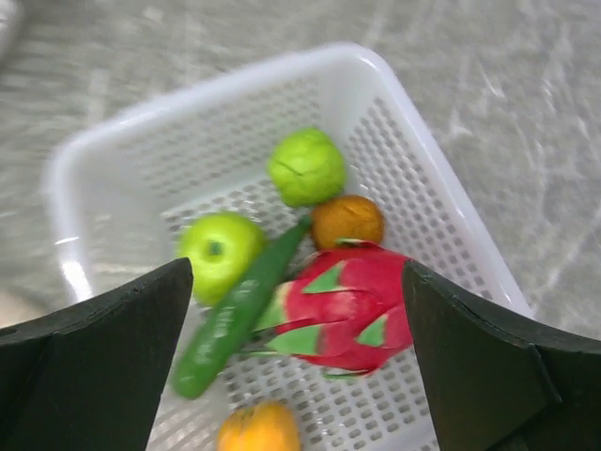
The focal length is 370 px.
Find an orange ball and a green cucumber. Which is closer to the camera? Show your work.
Orange ball: at (347, 221), depth ≈ 30.9 cm
Green cucumber: at (235, 315), depth ≈ 25.3 cm
Comparison: 25.3 < 30.9
Closer to the camera: green cucumber
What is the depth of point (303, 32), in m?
0.418
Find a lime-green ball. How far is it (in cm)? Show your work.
Pixel: (307, 166)
Edges: (288, 135), (324, 200)
Span in pixels = √((324 - 288)² + (200 - 135)²) = 74 px
Actual span ≈ 6.4 cm
Depth = focal length · actual span / span in pixels = 370 · 6.4 / 74 = 32.0 cm
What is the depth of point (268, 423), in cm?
26.0
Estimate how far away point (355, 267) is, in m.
0.253
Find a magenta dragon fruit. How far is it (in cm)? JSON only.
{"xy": [352, 305], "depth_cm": 24.2}
